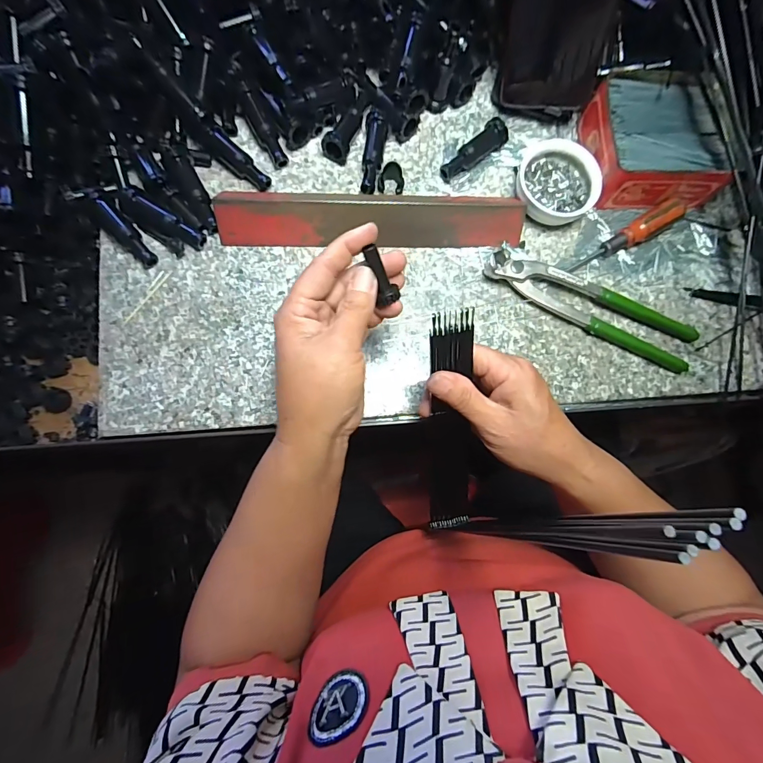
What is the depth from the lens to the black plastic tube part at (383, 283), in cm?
26.2
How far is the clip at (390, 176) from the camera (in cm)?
34.7
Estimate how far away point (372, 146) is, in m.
0.345
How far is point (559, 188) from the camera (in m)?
0.347
